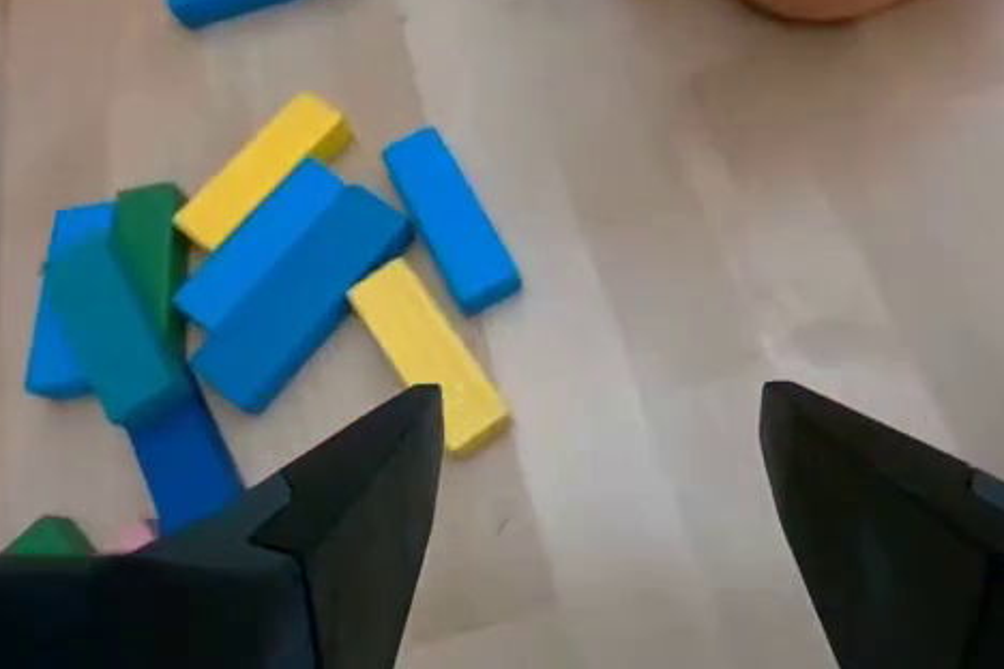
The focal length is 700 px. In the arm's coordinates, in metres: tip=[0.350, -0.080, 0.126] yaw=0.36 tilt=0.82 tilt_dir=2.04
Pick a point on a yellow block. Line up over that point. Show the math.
Yellow block: pixel (305, 134)
Where the gripper would land: (615, 521)
Offset right in the picture ≈ -0.117 m
Offset up in the picture ≈ 0.147 m
Picture right, in the arm's axes = (cos(yaw), sin(yaw)) = (cos(0.36), sin(0.36)) = (0.936, 0.352)
Picture up, in the arm's axes = (-sin(yaw), cos(yaw)) = (-0.352, 0.936)
Move = offset right * picture right + offset up * picture up = -0.117 * (0.936, 0.352) + 0.147 * (-0.352, 0.936) = (-0.161, 0.096) m
Target = tip + move = (0.350, -0.080) + (-0.161, 0.096) = (0.189, 0.016) m
Distance to move = sqrt((-0.161)^2 + 0.096^2) = 0.187 m
Already lined up (within 0.02 m)? 0.187 >= 0.02, so no
